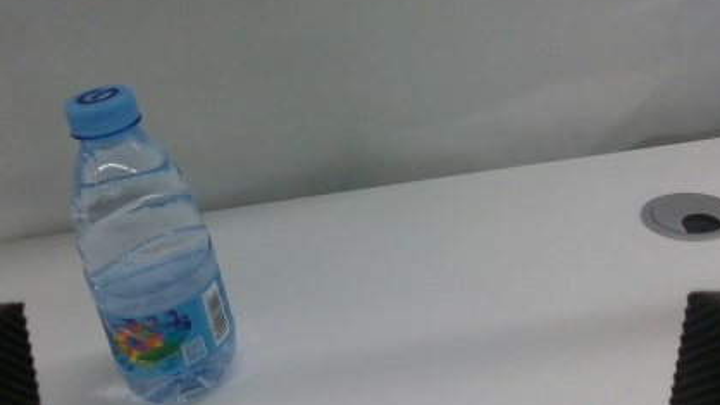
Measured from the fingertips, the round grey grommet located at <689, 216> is 43 centimetres away.
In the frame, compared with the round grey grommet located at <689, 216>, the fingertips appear lower.
